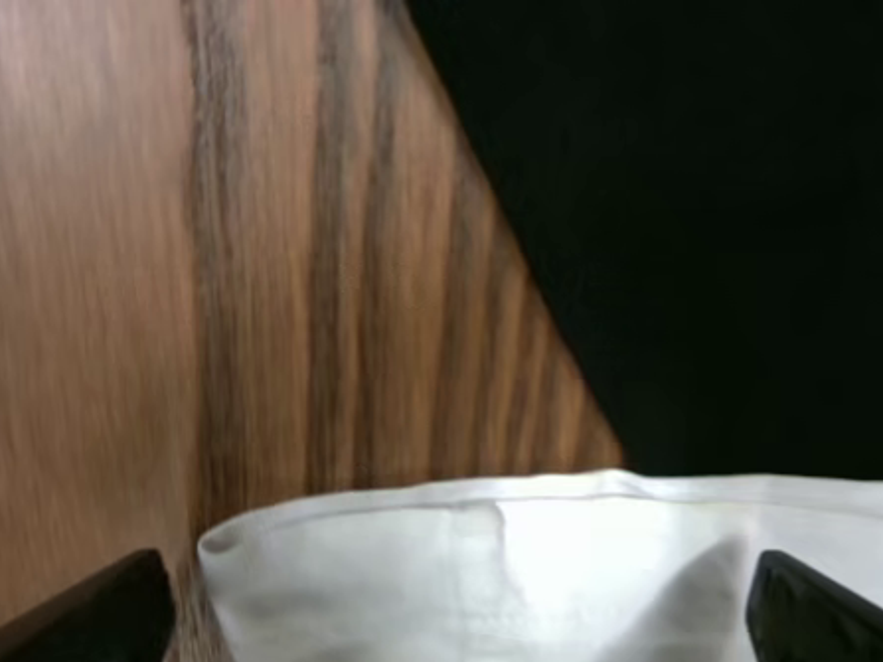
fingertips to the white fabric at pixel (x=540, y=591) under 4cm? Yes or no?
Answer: yes
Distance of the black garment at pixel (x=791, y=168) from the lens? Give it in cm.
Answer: 9.5cm
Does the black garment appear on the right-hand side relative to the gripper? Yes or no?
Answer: yes
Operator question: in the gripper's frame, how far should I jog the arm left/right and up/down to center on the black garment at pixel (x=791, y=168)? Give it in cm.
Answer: right: 5.0cm, then up: 5.5cm
